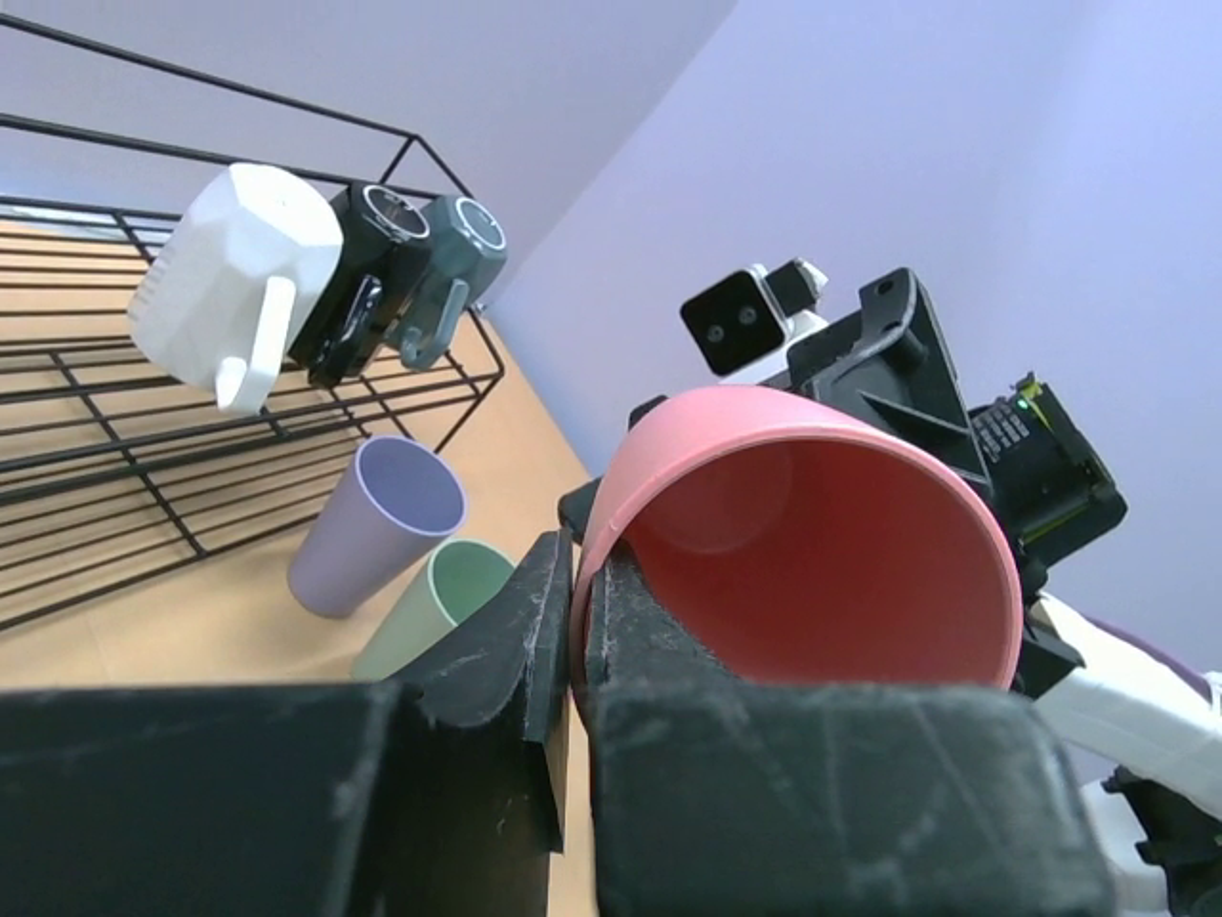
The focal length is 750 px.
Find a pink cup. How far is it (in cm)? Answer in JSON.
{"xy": [812, 545], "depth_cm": 18.6}
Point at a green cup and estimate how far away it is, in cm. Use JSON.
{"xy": [464, 572], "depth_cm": 52.9}
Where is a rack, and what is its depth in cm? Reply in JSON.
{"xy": [128, 482], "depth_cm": 50.5}
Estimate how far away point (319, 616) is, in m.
0.545
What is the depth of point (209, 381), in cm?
40.6
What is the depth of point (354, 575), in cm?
51.7
